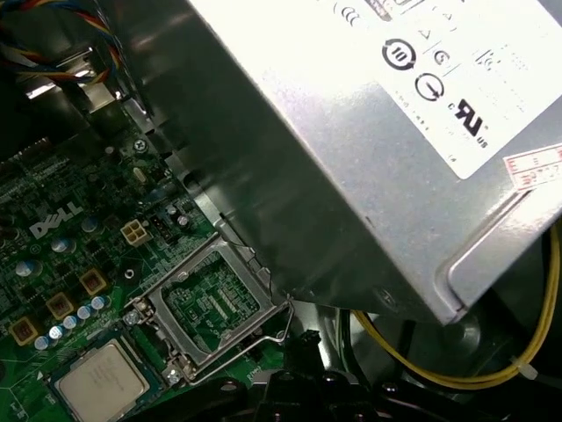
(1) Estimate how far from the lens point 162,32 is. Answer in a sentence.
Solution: The z-distance from the camera to point 162,32 is 8.2 centimeters.
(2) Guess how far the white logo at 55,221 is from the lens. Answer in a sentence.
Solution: Looking through the camera, the white logo at 55,221 is about 18.1 centimeters away.
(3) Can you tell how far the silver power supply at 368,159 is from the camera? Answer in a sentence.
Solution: The depth of the silver power supply at 368,159 is 5.9 centimeters.
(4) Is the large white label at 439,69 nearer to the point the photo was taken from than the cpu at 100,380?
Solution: yes
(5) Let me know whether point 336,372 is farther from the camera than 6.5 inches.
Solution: no
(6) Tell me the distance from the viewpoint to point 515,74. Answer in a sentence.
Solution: Point 515,74 sits 6.7 centimeters from the camera.
